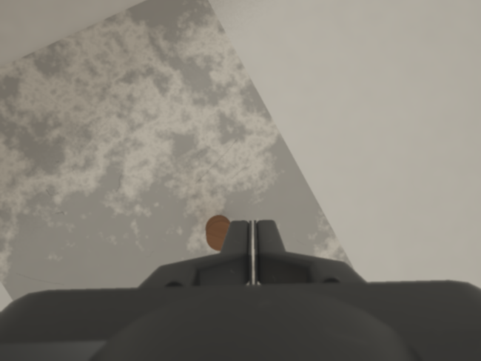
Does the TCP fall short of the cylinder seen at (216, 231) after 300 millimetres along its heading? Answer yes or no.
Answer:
No.
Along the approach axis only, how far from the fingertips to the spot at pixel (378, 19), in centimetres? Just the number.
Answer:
23
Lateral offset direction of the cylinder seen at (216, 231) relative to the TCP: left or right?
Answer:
left
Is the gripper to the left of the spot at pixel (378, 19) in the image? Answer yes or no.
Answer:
Yes.
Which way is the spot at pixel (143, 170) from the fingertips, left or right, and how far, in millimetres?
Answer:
90 to the left
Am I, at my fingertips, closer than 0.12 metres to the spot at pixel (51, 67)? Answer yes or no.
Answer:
No.
